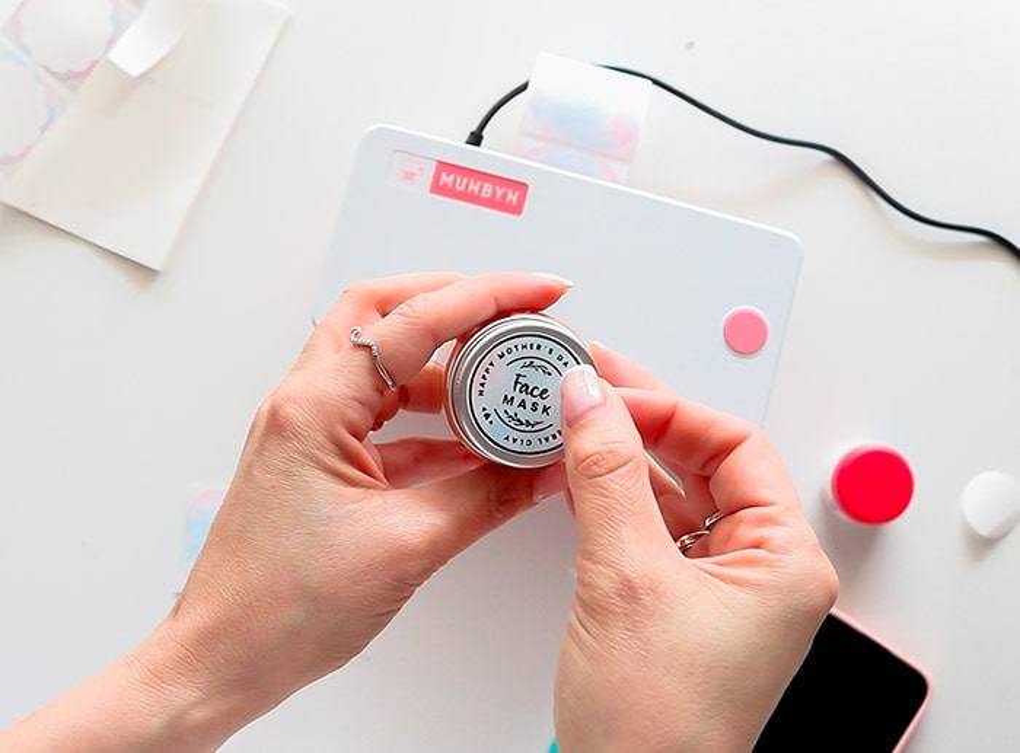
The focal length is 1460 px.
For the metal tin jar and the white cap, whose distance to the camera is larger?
The white cap.
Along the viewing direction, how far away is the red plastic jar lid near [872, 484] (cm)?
About 58.3 centimetres.
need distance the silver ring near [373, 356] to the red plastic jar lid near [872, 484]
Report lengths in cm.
About 22.9 centimetres.
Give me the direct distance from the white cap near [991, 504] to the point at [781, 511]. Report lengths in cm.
About 16.4 centimetres.
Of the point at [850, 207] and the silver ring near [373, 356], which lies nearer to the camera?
The silver ring near [373, 356].
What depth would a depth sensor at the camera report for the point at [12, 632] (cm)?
About 60.1 centimetres.
